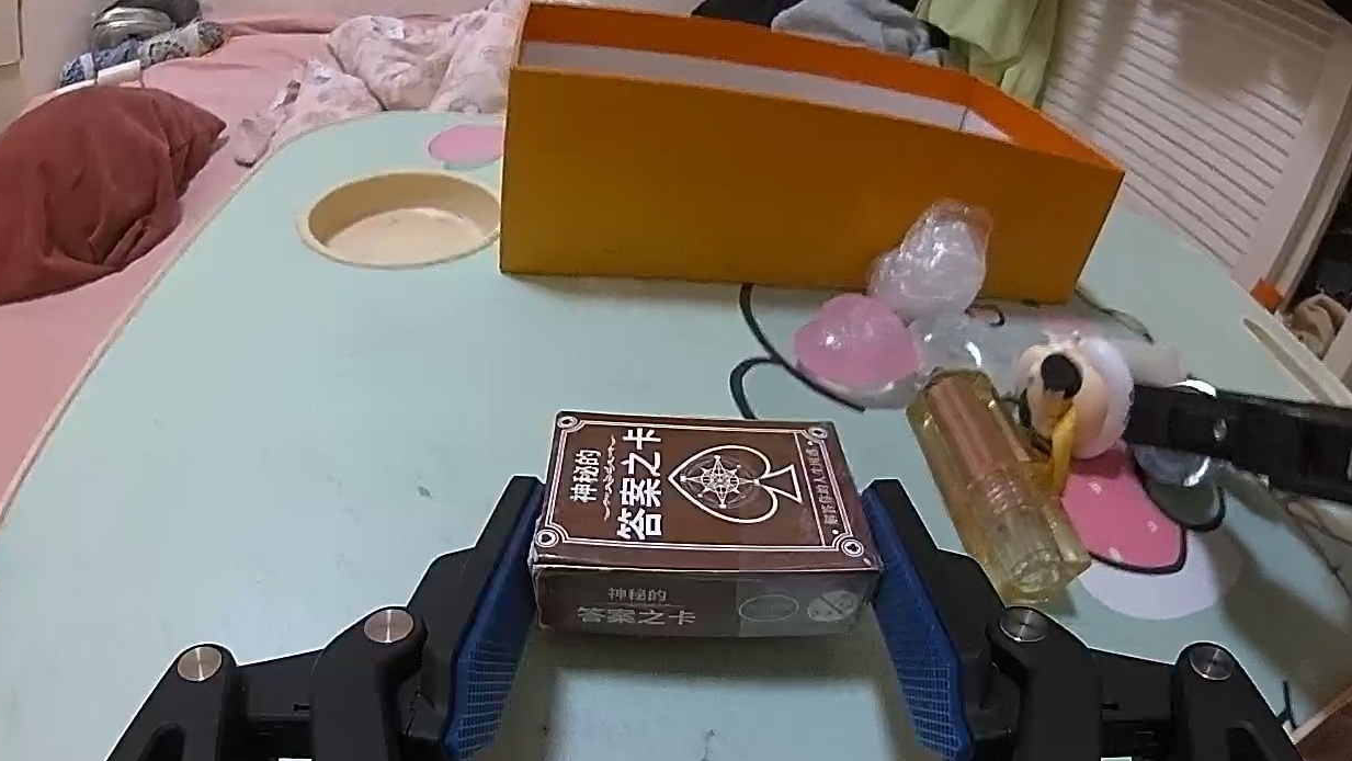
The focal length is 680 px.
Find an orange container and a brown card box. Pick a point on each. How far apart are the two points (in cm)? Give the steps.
Orange container: pixel (769, 170), depth ≈ 20.6 cm
Brown card box: pixel (700, 520), depth ≈ 10.6 cm
Gap in the image plane ≈ 8.2 cm
Depth gap = 20.6 - 10.6 = 10.0 cm
Total distance = sqrt(gap in the image plane^2 + depth gap^2) = sqrt(8.2^2 + 10.0^2) = 12.9 cm
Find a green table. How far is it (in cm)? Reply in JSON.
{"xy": [265, 421], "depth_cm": 13.7}
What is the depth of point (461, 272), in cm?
20.5
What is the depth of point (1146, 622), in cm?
13.0
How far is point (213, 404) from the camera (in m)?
0.136
